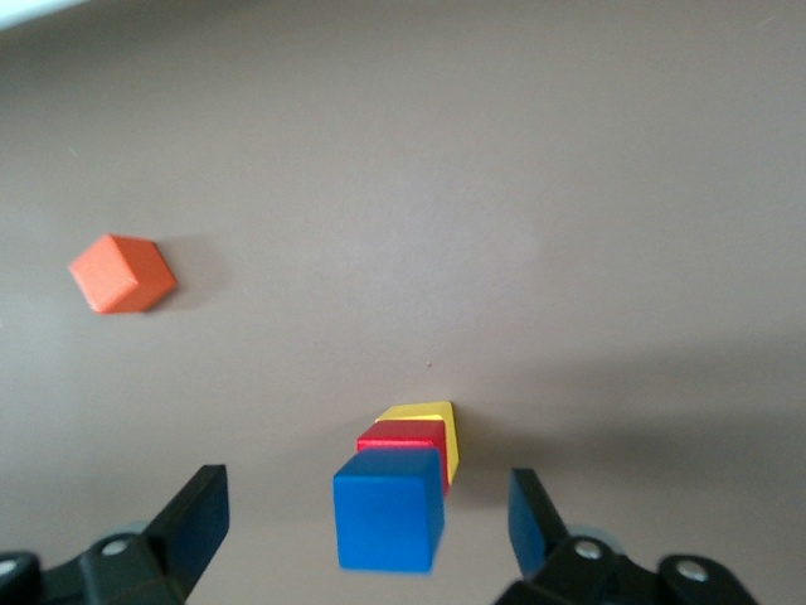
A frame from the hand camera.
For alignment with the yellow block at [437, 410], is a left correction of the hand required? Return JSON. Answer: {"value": false}
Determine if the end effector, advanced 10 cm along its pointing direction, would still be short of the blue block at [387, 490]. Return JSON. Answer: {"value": false}
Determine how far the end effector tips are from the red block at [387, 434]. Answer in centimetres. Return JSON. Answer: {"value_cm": 14.5}
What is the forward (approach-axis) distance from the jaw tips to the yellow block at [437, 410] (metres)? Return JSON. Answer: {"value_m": 0.194}
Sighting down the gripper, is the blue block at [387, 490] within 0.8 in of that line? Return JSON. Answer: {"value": false}
